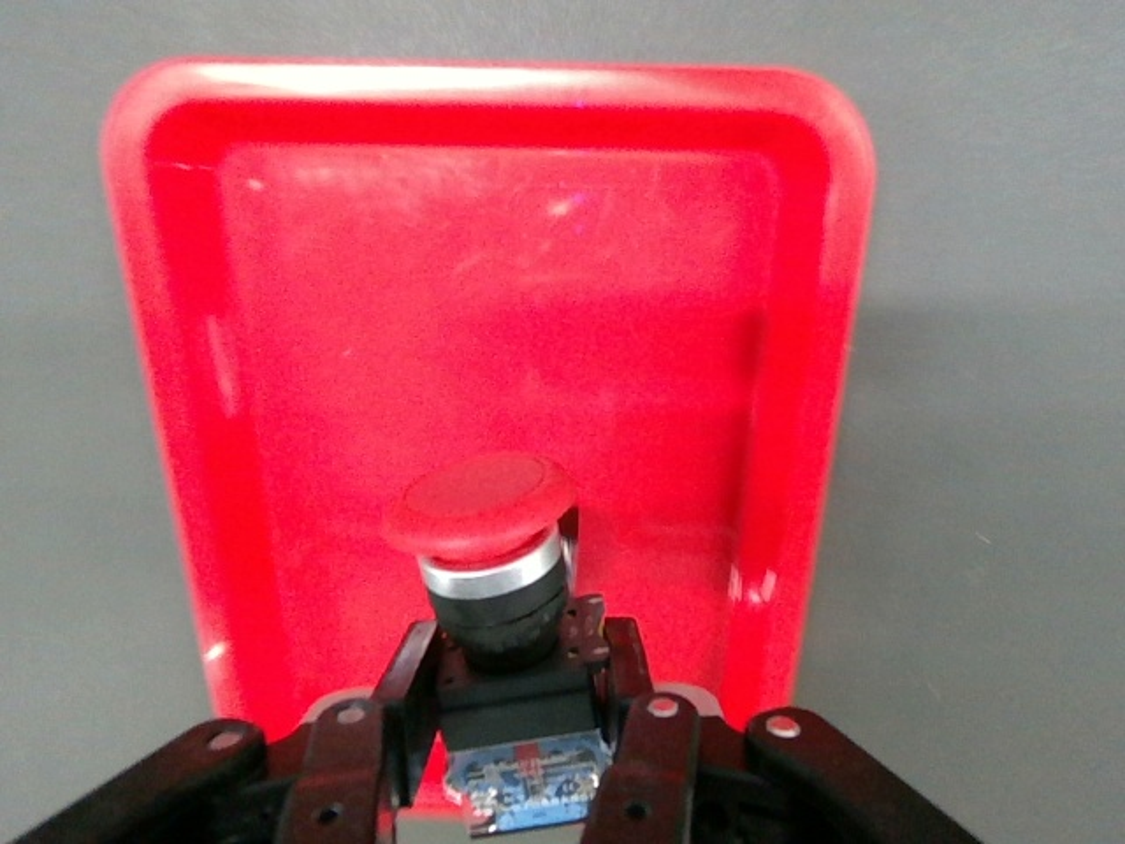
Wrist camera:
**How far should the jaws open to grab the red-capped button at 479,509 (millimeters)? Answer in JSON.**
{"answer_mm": 38}

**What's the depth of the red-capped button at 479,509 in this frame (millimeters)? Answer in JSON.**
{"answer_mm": 130}

